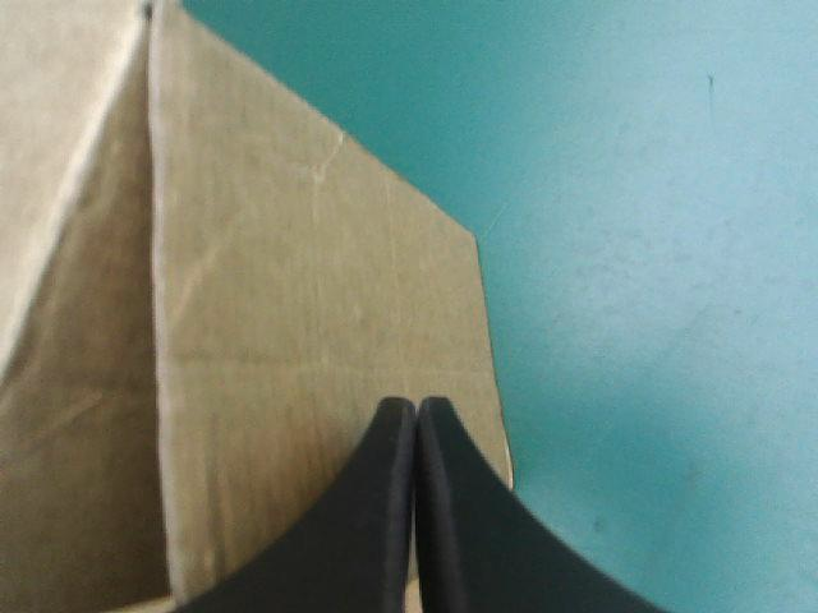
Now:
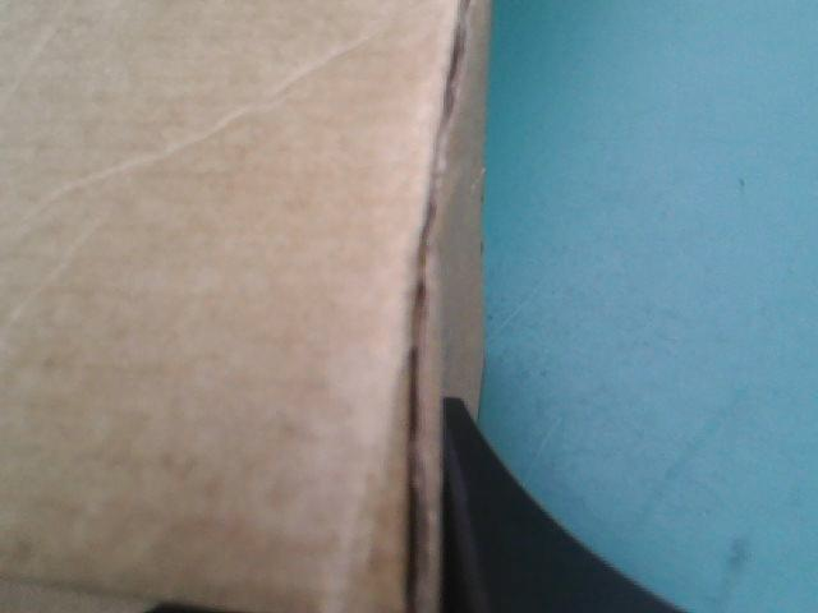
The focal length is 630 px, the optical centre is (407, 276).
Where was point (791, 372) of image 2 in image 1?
[754, 282]
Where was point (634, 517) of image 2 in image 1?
[589, 434]
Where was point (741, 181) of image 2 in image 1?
[713, 74]
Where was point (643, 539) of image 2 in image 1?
[597, 454]
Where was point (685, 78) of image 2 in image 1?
out of view
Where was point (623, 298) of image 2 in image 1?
[581, 217]
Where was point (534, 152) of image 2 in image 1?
[492, 64]
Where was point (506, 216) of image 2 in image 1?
[464, 139]
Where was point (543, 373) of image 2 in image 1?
[503, 300]
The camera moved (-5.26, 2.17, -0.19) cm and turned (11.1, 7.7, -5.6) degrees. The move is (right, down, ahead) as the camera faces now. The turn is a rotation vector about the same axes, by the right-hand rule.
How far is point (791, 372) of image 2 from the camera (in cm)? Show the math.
Match in image 1: (754, 282)
Lens distortion: small
Without the rotation = (754, 282) rotated by (-11.1, -7.7, 5.6) degrees = (650, 431)
Shift in x = 650 - 791 = -141 px
Pixels from centre = 650 - 407 = 243 px
Depth = (focal length · move right - pixels from centre · move ahead) / shift = (630 · (-5.26) - 243 · (-0.19)) / (-141) = (-3313.8 - (-46.17)) / (-141) = -3267.63 / (-141) = 23.2 cm
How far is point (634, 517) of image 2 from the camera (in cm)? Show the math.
Match in image 1: (589, 434)
Lens distortion: small
Without the rotation = (589, 434) rotated by (-11.1, -7.7, 5.6) degrees = (487, 580)
Shift in x = 487 - 634 = -147 px
Pixels from centre = 487 - 407 = 80 px
Depth = (focal length · move right - pixels from centre · move ahead) / shift = (630 · (-5.26) - 80 · (-0.19)) / (-147) = (-3313.8 - (-15.2)) / (-147) = -3298.6 / (-147) = 22.4 cm
